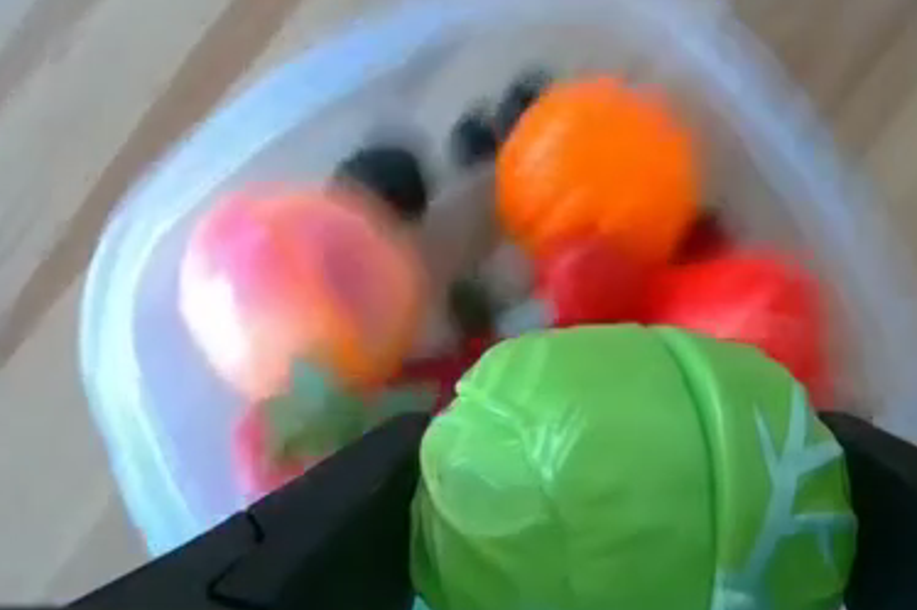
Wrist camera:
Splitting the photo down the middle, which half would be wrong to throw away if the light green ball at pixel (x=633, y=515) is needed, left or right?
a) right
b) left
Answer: a
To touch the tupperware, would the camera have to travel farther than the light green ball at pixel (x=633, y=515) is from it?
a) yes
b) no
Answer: a
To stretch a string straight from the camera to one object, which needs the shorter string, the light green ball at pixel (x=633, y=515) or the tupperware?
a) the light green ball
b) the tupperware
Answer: a
